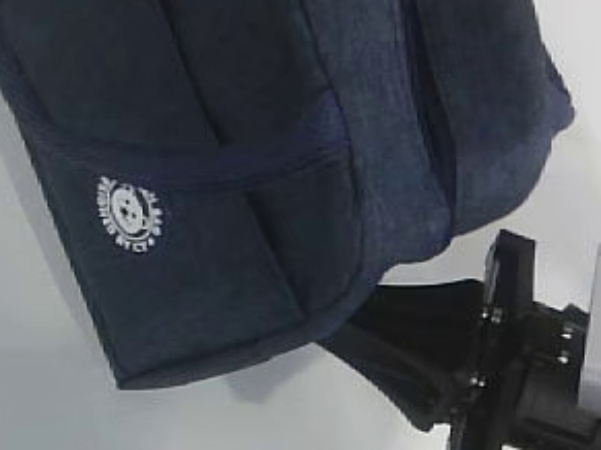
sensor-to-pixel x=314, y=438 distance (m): 0.50
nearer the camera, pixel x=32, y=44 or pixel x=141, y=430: pixel x=32, y=44
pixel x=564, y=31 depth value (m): 0.68
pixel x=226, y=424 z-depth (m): 0.48
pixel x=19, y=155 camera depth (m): 0.46
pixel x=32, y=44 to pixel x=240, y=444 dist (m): 0.21
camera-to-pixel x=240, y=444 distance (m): 0.48
